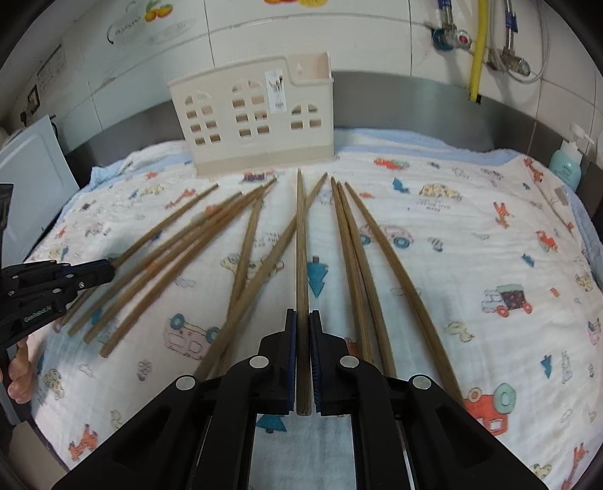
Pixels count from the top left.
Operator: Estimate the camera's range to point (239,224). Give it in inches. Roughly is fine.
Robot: approximately 8 in
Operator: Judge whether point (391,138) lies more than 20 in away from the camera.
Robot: no
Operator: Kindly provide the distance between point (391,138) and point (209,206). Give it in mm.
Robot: approximately 296 mm
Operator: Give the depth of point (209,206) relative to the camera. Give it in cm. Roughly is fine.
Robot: approximately 24 cm
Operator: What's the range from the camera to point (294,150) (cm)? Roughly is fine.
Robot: approximately 27 cm
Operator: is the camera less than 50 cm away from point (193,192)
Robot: yes
